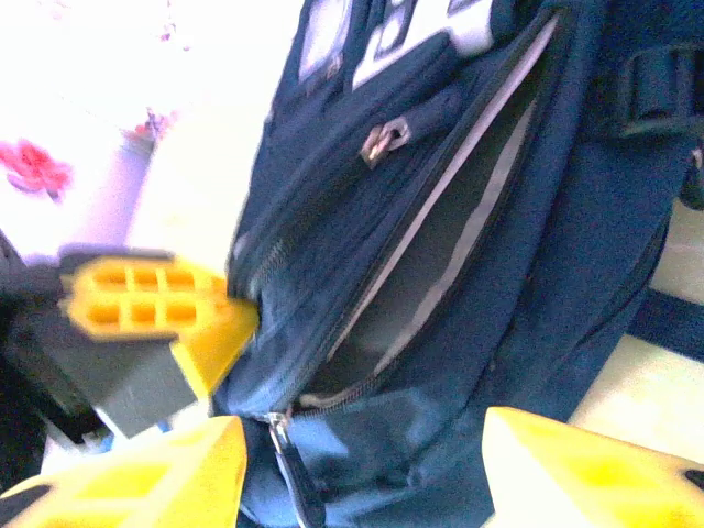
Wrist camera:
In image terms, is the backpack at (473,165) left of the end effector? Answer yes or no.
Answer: No
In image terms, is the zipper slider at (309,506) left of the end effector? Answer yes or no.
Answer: Yes
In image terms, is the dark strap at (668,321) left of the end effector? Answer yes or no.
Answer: No
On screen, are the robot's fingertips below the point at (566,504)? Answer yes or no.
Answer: No.
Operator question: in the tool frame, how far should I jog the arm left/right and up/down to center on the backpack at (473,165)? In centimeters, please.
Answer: The alignment correction needed for the backpack at (473,165) in the gripper's own frame is 4.7 centimeters to the right and 3.6 centimeters up.
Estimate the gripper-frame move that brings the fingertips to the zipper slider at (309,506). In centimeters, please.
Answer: Go 1.9 centimeters to the left, 7.5 centimeters down and 3.6 centimeters forward.
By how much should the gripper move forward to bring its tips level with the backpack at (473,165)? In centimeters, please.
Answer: 10.7 centimeters from the fingertips.
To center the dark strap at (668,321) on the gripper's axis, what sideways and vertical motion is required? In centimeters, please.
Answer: To line the gripper up with the dark strap at (668,321) in its own frame, it should move 13.9 centimeters to the right and 3.1 centimeters down.
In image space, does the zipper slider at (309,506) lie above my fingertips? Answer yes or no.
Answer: No.
